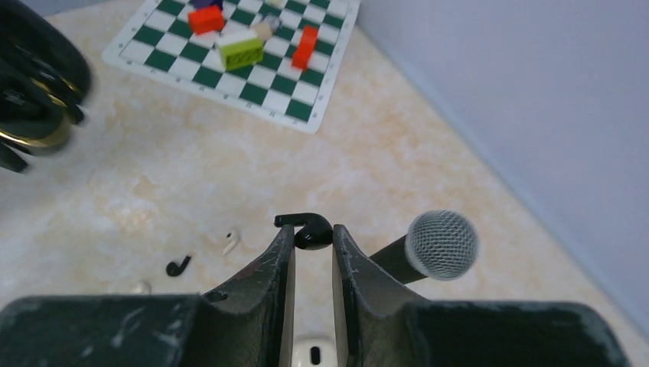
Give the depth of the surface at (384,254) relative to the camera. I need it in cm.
30.4 cm from the camera.
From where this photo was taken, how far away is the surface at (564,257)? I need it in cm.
It's 52.0 cm away.
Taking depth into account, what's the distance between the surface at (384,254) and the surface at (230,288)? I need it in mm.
I'd say 241 mm.
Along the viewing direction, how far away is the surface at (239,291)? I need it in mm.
Approximately 76 mm.
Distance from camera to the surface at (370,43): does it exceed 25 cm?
Yes.
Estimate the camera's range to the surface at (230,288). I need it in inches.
The camera is 3.1 in from the surface at (230,288).
